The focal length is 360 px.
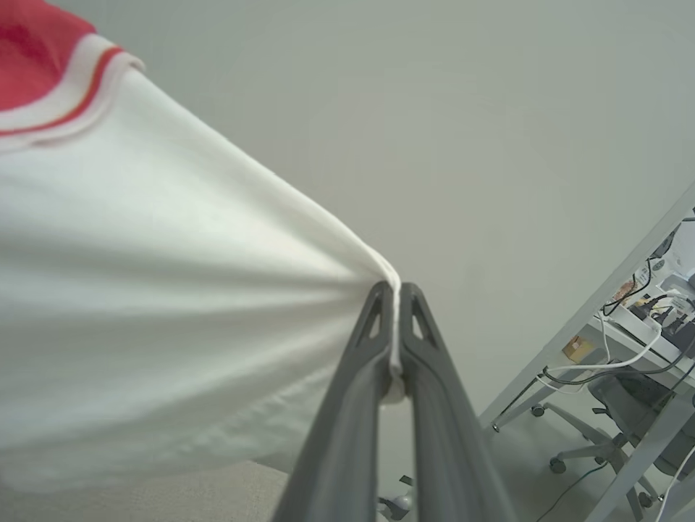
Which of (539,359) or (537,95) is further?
(539,359)

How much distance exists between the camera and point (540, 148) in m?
0.40

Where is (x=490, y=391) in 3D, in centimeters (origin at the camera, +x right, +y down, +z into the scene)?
(21.3, 19.5, 51.5)

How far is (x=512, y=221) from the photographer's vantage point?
17.26 inches

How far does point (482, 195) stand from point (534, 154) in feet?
0.25

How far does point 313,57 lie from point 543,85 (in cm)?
26.4

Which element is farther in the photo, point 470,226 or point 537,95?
point 470,226

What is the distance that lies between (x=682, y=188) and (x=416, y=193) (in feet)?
1.03

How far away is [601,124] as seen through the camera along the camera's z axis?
0.38 m

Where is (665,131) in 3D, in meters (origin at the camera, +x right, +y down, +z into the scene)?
(0.360, -0.147, 0.361)

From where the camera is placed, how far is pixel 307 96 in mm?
429

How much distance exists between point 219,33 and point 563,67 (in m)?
0.40

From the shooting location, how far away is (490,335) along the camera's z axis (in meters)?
0.49

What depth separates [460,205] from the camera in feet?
1.46

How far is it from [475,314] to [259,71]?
0.41m

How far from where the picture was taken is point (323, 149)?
0.45 metres

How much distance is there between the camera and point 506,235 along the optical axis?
44.6cm

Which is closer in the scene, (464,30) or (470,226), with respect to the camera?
(464,30)

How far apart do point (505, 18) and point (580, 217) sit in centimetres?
24.4

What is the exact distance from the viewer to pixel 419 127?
41.7 cm

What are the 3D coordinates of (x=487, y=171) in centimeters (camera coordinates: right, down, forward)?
(16.9, -10.9, 41.7)
